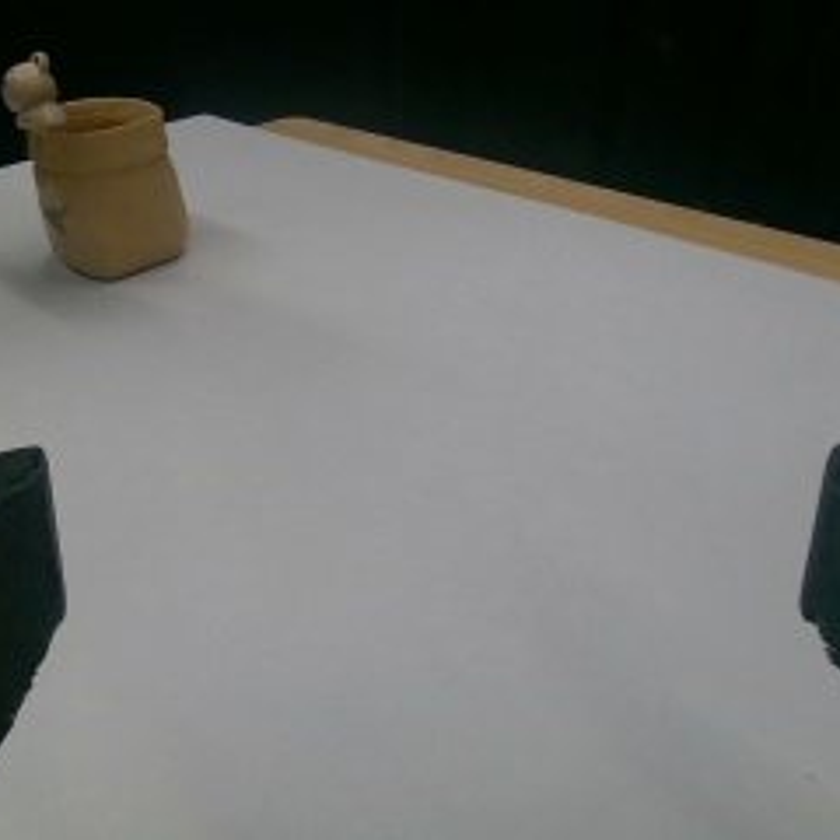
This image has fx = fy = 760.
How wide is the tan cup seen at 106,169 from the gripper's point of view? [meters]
0.071m
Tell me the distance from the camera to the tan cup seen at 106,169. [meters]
0.380m
